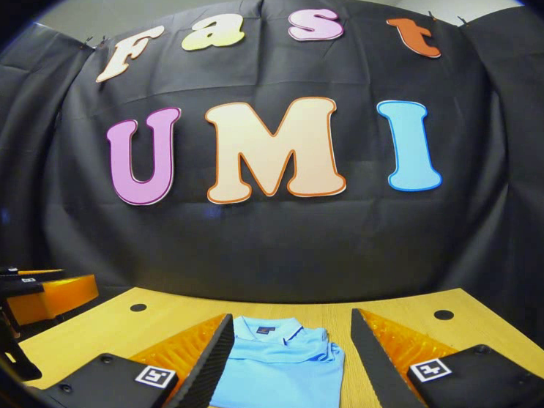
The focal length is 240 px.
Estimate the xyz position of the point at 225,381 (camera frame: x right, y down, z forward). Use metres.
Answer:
(-0.091, 0.344, 0.284)

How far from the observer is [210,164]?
1.944 feet

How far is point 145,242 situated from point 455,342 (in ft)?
2.761

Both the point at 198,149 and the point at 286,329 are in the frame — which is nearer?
the point at 286,329

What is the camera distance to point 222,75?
59.5cm

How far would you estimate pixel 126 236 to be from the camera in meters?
0.600

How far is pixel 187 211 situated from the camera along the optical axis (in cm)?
60.2

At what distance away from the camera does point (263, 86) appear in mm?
593

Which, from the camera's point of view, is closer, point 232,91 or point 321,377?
point 321,377

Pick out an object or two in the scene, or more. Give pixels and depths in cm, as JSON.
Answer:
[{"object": "shirt", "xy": [280, 376], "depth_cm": 29.8}, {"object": "black cloth wall", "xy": [276, 252], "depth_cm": 59.0}]

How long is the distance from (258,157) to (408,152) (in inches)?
15.88

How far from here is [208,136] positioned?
593mm

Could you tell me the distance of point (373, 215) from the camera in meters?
0.555

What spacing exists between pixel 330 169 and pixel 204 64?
0.541 metres

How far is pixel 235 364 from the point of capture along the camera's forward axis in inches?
13.29

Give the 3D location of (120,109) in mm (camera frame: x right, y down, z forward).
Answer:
(-476, -334, 555)

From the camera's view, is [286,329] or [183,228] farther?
[183,228]

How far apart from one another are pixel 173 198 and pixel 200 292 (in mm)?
326
